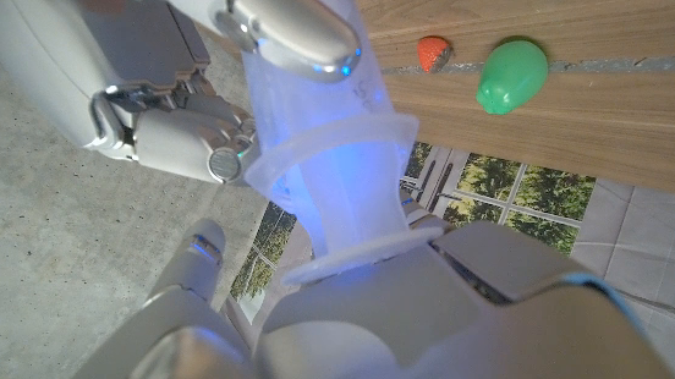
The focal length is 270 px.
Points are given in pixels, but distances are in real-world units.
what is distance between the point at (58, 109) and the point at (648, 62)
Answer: around 45.9 centimeters
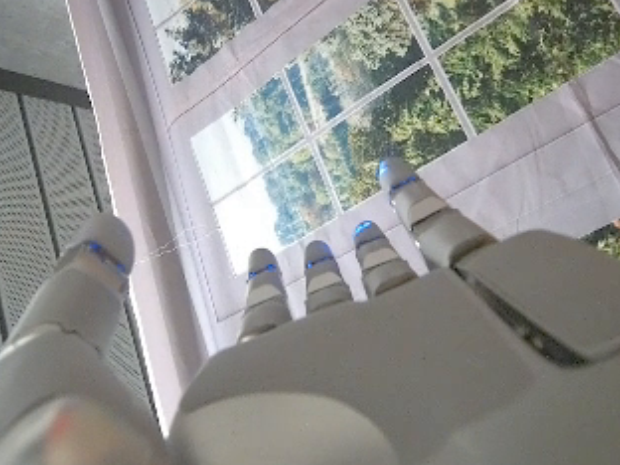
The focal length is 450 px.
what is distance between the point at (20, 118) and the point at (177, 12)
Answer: around 101.8 centimeters
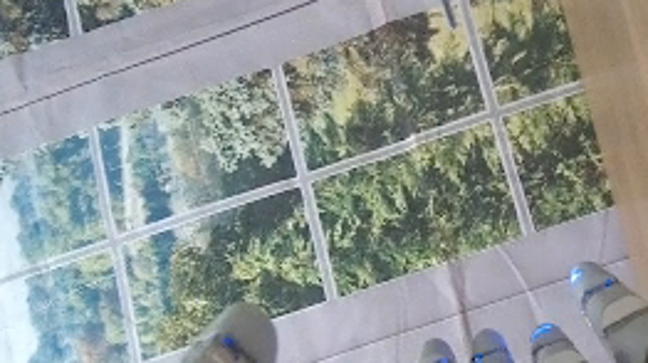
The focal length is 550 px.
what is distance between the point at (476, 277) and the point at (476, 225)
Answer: around 4.6 centimeters
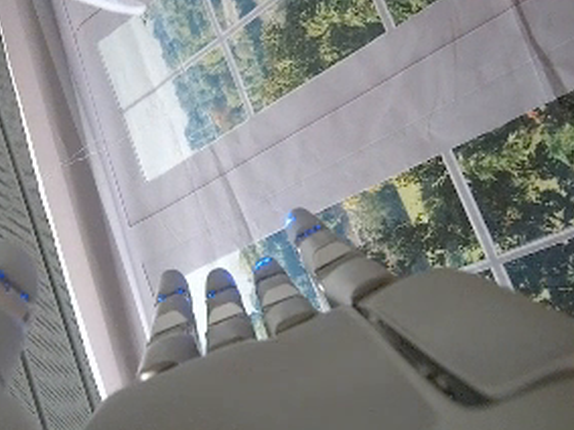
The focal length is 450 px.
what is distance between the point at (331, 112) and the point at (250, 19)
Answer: around 16.8 centimeters
